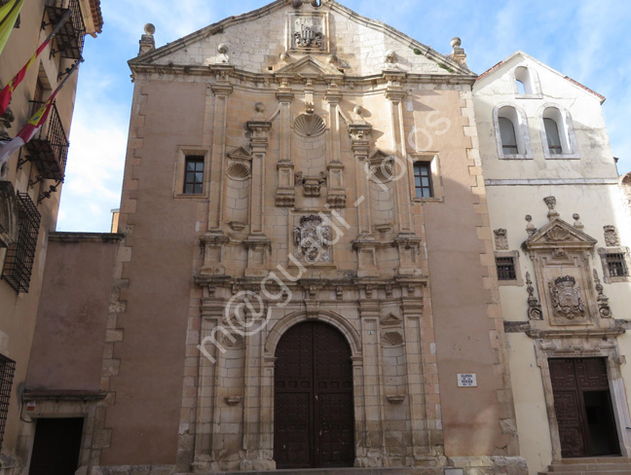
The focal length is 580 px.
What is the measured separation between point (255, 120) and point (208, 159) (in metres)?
1.50

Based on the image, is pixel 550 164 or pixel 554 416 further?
pixel 550 164

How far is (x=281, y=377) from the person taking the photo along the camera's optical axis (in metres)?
12.5

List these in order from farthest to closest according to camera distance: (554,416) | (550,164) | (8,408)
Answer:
(550,164) → (554,416) → (8,408)

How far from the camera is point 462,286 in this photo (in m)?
13.1

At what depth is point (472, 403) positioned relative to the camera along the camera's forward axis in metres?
12.1

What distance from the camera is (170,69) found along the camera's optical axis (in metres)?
14.5

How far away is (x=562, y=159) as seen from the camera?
15604 mm

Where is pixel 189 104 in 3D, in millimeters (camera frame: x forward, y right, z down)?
(14343, -3090, -3259)

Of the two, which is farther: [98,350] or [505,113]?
[505,113]

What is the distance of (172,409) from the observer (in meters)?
11.8

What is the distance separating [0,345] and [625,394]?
13.1m

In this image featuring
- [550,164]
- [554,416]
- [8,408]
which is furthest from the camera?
[550,164]

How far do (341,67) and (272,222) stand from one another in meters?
4.75

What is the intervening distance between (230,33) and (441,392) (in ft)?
34.2

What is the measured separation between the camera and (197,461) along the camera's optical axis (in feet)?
37.3

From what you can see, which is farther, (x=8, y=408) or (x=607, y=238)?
(x=607, y=238)

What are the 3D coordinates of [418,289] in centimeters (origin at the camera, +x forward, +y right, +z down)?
(1287, 229, 116)

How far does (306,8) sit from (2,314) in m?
10.9

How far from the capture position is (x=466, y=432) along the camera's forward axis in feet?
39.2

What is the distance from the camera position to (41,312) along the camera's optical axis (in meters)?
12.1

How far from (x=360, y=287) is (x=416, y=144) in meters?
4.04

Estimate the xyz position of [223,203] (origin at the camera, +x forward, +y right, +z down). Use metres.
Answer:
(13.46, -2.12, -0.78)
